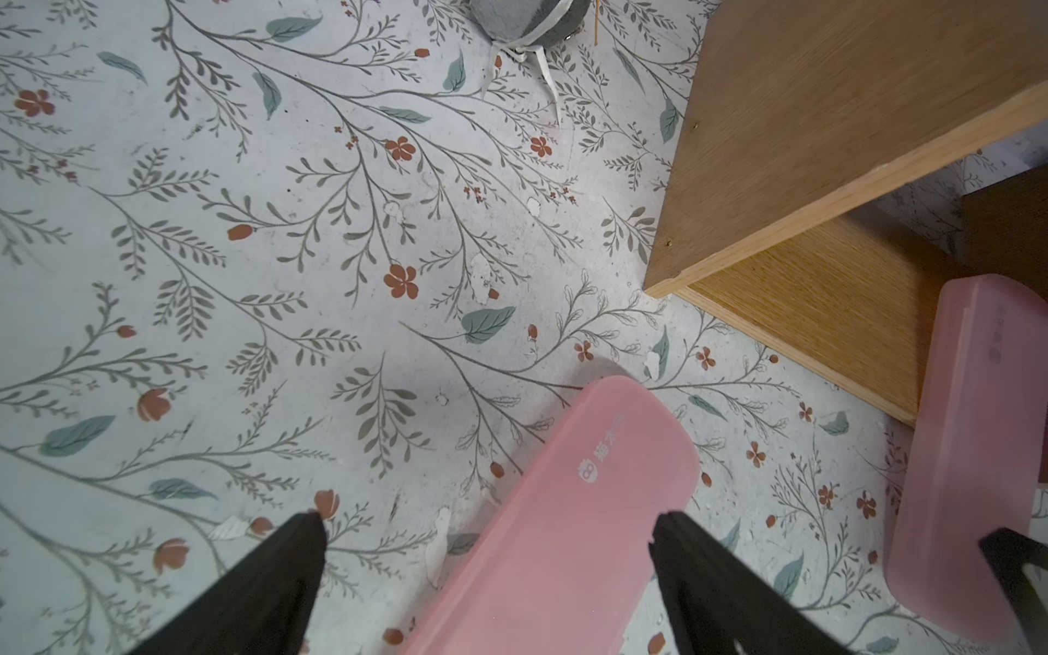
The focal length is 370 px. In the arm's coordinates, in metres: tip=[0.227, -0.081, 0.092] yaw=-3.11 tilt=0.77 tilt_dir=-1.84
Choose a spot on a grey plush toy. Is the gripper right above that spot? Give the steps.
Grey plush toy: at (525, 25)
Where the gripper would land: (450, 484)
Gap right in the picture ≈ 0.031 m
Gap up in the picture ≈ 0.235 m
Picture right, in the arm's axes = (cos(yaw), sin(yaw)) = (cos(-3.11), sin(-3.11)) = (-1.000, -0.032)
Picture up, in the arm's axes = (-sin(yaw), cos(yaw)) = (0.032, -1.000)
Move = gap right * picture right + gap up * picture up = 0.031 * (-1.000, -0.032) + 0.235 * (0.032, -1.000) = (-0.023, -0.236) m
Goal = tip + move = (0.227, -0.081) + (-0.023, -0.236) = (0.204, -0.317) m
Length of the move = sqrt((-0.023)^2 + (-0.236)^2) = 0.237 m
Lined up (within 0.02 m)? 0.237 >= 0.02, so no
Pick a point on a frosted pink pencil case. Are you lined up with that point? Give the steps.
Frosted pink pencil case: at (543, 590)
Where the gripper would land: (450, 484)
Gap right in the picture ≈ 0.046 m
Gap up in the picture ≈ -0.045 m
Picture right, in the arm's axes = (cos(yaw), sin(yaw)) = (cos(-3.11), sin(-3.11)) = (-1.000, -0.032)
Picture up, in the arm's axes = (-sin(yaw), cos(yaw)) = (0.032, -1.000)
Move = gap right * picture right + gap up * picture up = 0.046 * (-1.000, -0.032) + (-0.045) * (0.032, -1.000) = (-0.047, 0.044) m
Goal = tip + move = (0.227, -0.081) + (-0.047, 0.044) = (0.180, -0.037) m
Length of the move = sqrt((-0.047)^2 + 0.044^2) = 0.064 m
Lined up (within 0.02 m)? 0.064 >= 0.02, so no
